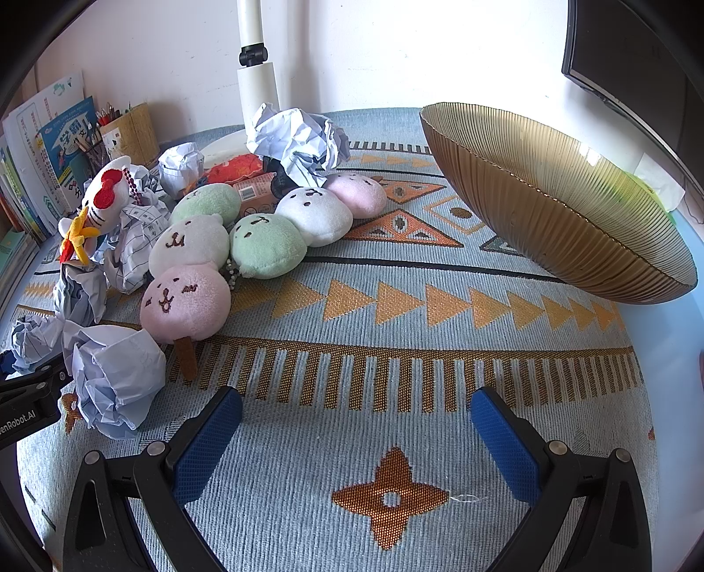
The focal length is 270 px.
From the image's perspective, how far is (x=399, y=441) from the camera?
97 millimetres

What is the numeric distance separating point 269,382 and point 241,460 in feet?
0.123

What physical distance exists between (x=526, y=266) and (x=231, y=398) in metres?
0.187

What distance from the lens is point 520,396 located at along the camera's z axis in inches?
4.13

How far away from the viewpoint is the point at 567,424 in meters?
0.092

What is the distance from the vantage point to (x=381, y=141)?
0.287 metres

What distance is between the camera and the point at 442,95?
0.286 meters

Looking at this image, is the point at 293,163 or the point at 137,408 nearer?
the point at 137,408

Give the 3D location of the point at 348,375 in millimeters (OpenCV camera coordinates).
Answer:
(-2, 31, 115)

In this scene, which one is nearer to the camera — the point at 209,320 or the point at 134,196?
the point at 209,320

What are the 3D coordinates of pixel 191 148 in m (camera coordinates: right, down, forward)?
(-0.155, -0.147, 0.193)

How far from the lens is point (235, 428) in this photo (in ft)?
0.311

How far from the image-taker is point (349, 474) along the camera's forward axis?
89 mm

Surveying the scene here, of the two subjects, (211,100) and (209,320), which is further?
(211,100)

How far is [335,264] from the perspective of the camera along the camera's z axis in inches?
6.15

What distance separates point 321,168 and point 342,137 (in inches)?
0.96
